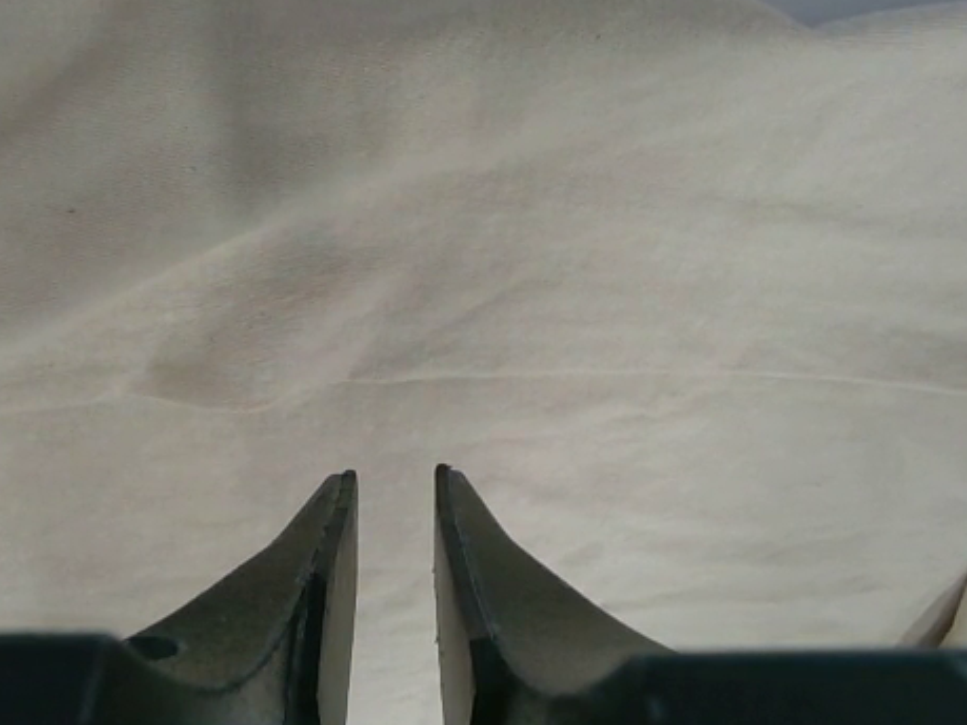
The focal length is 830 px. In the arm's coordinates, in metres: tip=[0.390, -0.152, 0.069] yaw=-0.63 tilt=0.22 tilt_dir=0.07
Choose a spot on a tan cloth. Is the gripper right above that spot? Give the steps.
Tan cloth: pixel (148, 222)
Going straight down, the gripper lands at: (351, 298)
Gap right in the image ≈ -0.040 m
Gap up in the image ≈ 0.025 m
Image right, in the arm's axes = (cos(yaw), sin(yaw)) = (cos(-0.63), sin(-0.63)) = (0.808, -0.589)
Image up, in the arm's axes = (-sin(yaw), cos(yaw)) = (0.589, 0.808)
Move = gap right × image right + gap up × image up = -0.040 × (0.808, -0.589) + 0.025 × (0.589, 0.808) = (-0.018, 0.044) m
Target = tip + move = (0.390, -0.152) + (-0.018, 0.044) = (0.372, -0.108) m
Distance to move = √((-0.018)² + 0.044²) = 0.048 m
Lined up (within 0.02 m)? 0.048 ≥ 0.02, so no
